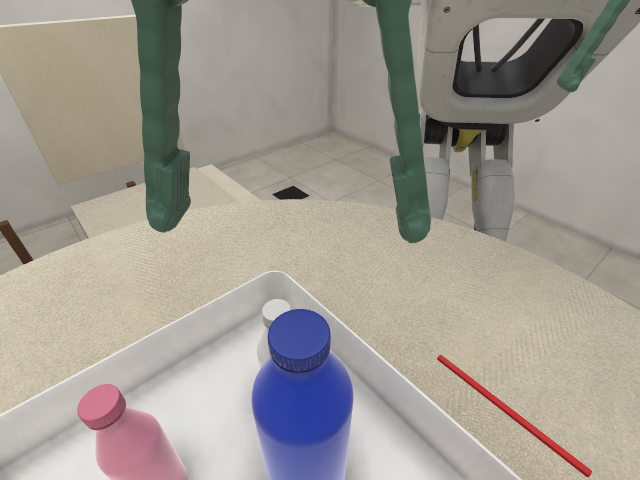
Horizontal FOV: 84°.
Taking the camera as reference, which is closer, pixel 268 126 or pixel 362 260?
pixel 362 260

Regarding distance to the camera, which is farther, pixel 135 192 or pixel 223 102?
pixel 223 102

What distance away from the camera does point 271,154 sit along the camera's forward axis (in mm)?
2914

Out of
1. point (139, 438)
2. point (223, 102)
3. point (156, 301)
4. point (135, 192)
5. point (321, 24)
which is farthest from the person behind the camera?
point (321, 24)

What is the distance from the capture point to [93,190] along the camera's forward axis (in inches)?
88.10

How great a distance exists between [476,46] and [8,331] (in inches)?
44.44

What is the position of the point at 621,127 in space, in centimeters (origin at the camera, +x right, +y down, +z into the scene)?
(145.6, -54.3, 172.6)

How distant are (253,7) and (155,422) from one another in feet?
8.687

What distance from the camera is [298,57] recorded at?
2751 millimetres

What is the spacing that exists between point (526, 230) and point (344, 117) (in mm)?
1769

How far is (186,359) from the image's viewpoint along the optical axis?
1.825 feet

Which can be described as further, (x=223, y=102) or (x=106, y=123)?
(x=223, y=102)

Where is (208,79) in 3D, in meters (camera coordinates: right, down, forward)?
(-0.743, -1.070, 2.382)

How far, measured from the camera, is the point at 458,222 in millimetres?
2155

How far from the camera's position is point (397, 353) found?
0.571 meters

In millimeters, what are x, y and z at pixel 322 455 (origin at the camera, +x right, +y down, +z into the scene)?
(2, 184, 305)

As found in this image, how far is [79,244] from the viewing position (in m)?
0.791

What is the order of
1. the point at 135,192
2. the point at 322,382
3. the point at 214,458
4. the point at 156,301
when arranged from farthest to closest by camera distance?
the point at 135,192 → the point at 156,301 → the point at 214,458 → the point at 322,382

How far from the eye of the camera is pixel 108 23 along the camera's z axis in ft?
4.294

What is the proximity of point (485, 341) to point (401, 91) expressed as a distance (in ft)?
1.804

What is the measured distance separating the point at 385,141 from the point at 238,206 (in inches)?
87.79

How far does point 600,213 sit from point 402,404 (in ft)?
6.807

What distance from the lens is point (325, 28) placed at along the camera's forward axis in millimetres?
2788
